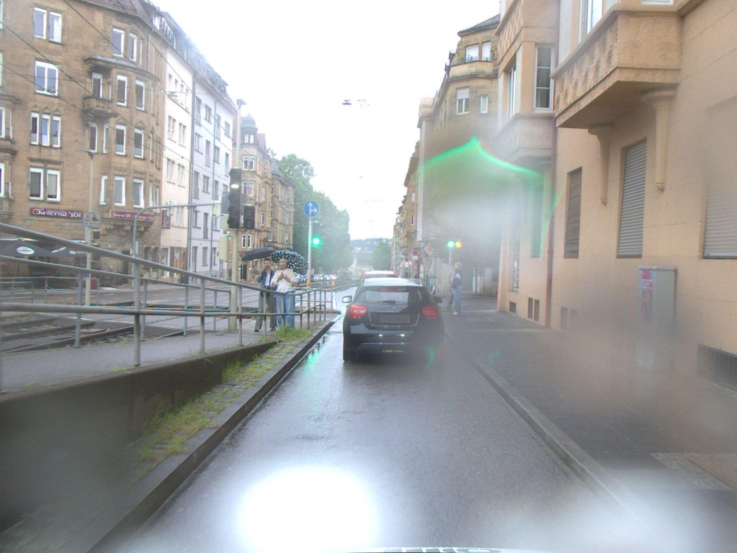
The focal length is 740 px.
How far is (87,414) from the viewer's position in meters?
5.05

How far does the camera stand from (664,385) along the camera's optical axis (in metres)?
9.73

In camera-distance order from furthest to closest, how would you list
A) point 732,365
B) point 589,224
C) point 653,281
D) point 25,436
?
point 589,224
point 653,281
point 732,365
point 25,436

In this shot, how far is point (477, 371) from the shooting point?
39.0 feet

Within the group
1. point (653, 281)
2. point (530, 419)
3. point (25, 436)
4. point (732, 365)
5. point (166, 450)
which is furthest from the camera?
point (653, 281)

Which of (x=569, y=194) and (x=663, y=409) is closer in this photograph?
(x=663, y=409)

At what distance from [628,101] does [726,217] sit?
3.49 meters

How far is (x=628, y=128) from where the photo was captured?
13511 millimetres

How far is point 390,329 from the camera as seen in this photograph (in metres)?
12.3

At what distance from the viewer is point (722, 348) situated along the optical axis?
31.0 ft

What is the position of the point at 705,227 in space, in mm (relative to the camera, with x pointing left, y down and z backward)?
(-4698, -650, -10160)

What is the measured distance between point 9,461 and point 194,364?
3.81 m

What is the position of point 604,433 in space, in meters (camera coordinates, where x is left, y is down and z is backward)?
(-2.15, 1.36, -6.67)

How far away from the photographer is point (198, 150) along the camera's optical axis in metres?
73.8

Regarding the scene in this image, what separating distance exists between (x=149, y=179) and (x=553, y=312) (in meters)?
43.4

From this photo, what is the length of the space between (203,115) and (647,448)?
7277 cm

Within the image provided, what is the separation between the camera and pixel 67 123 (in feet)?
170

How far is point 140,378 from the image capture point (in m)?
6.03

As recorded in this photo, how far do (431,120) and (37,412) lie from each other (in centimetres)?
6876

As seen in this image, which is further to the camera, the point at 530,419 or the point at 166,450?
the point at 530,419

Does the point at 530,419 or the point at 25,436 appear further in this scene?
the point at 530,419

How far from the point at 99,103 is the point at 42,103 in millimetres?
3700

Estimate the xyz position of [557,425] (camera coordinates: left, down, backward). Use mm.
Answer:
(-1846, 1388, -7196)
